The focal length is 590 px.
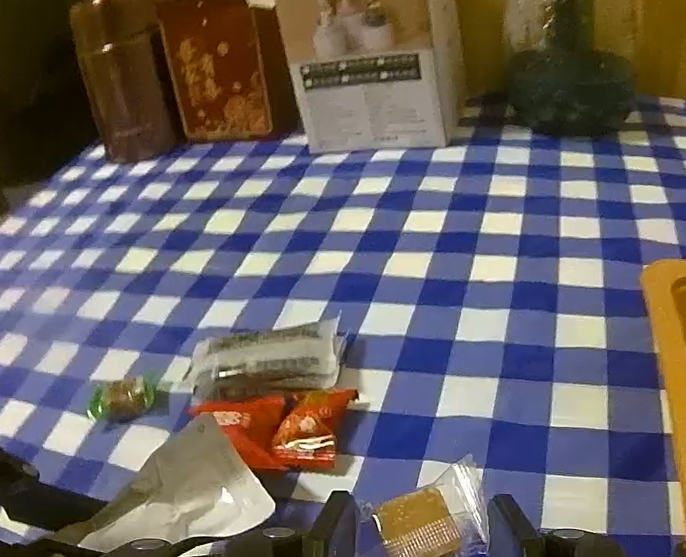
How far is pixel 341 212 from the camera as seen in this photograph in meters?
0.454

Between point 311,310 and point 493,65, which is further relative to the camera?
point 493,65

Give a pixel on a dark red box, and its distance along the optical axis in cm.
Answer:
[215,64], 56.6 cm

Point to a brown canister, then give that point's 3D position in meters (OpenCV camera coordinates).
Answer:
[120, 77], at (-0.239, -0.218, 0.582)

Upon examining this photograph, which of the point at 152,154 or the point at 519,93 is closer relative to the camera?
the point at 519,93

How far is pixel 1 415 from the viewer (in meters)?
0.334

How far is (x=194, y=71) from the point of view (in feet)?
1.890

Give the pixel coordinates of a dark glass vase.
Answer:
[571, 45]

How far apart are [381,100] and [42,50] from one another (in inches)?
25.08

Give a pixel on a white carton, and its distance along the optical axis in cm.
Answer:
(371, 45), 48.2 cm

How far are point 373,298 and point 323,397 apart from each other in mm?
98

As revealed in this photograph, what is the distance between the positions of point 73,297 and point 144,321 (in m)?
0.088

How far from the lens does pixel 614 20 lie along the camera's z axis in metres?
0.433

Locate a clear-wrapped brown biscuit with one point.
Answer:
[418, 527]

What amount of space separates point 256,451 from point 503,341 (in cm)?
14.3

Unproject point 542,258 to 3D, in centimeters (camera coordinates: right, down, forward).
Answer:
(12.5, -1.5, 36.4)

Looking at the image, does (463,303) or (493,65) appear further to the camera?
(493,65)

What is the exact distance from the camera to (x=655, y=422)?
24.3 centimetres

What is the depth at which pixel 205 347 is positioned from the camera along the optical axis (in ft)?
1.067

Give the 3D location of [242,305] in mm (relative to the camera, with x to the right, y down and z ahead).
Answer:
(-65, 16, 380)

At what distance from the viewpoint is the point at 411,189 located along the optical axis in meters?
0.465

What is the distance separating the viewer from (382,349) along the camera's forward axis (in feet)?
1.050
